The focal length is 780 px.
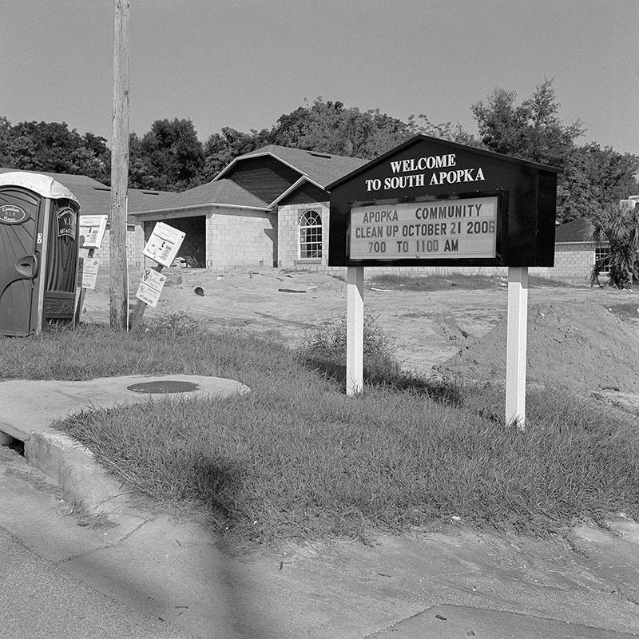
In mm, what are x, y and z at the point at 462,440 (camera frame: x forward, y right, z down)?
(6051, 1111, 937)

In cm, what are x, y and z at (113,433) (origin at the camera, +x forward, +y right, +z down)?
(587, -155, 86)

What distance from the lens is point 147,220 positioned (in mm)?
39750

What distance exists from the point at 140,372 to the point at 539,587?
5892 millimetres

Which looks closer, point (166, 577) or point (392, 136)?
point (166, 577)

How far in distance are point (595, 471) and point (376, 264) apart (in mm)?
2965

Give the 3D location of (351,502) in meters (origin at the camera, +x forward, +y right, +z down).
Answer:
(4.88, 0.20, 1.14)

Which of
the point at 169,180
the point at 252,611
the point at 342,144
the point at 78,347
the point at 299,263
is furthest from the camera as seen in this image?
the point at 169,180

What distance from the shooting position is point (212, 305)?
20594 mm

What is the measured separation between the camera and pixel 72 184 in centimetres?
4812

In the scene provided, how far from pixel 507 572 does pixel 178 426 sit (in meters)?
2.82

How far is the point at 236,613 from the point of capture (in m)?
3.68

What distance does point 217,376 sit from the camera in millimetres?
8867

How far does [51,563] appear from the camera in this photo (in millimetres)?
4207

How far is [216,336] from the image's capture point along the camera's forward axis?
11.9 m

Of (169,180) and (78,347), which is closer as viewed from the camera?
(78,347)

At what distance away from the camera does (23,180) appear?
11.2m

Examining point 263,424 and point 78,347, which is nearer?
point 263,424

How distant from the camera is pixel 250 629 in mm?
3535

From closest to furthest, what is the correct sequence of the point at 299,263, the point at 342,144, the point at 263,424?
the point at 263,424 < the point at 299,263 < the point at 342,144

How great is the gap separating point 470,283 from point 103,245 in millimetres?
17658

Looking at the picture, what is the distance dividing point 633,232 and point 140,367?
27.8 m

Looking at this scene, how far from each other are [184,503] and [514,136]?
187 feet
